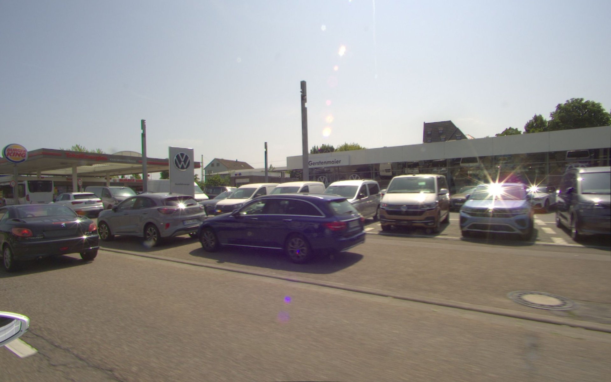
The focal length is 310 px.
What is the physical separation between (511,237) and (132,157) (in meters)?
40.3

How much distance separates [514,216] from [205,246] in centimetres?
826

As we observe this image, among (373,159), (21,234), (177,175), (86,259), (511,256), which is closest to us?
(21,234)

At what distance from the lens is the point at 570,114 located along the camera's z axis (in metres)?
53.1

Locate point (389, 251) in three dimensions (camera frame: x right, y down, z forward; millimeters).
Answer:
(2111, 1301, 7833)

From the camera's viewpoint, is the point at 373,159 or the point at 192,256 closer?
the point at 192,256

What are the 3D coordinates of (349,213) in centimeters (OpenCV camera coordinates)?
(97, 34, 688)

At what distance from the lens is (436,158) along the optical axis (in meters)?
22.0

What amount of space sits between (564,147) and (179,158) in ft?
71.6

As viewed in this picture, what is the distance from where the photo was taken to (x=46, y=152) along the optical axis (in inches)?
1225

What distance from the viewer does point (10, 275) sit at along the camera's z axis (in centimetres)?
630

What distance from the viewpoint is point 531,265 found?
6.20 meters

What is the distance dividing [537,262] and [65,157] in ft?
131

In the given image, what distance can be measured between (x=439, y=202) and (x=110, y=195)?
2028cm

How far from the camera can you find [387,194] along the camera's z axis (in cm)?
1090

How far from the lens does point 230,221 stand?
25.7 feet

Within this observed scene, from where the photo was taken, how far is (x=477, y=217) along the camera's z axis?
871cm

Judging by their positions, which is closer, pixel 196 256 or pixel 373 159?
pixel 196 256

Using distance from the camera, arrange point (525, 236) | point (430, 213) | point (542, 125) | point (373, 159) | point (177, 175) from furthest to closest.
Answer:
point (542, 125)
point (373, 159)
point (177, 175)
point (430, 213)
point (525, 236)

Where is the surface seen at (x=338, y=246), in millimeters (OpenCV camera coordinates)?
(664, 979, 6417)

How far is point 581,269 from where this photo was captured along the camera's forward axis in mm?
5802

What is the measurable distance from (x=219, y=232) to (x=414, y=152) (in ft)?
60.1

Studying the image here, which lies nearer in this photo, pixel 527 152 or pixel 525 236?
pixel 525 236
